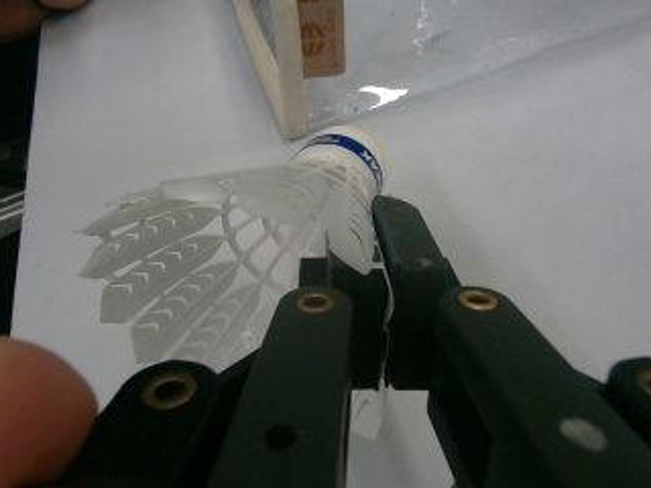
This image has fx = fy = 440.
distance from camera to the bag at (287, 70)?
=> 178 millimeters
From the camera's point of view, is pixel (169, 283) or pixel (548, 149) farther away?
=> Pixel (548, 149)
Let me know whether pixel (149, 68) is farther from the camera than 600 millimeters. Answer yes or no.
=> No
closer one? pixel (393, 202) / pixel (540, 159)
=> Pixel (393, 202)
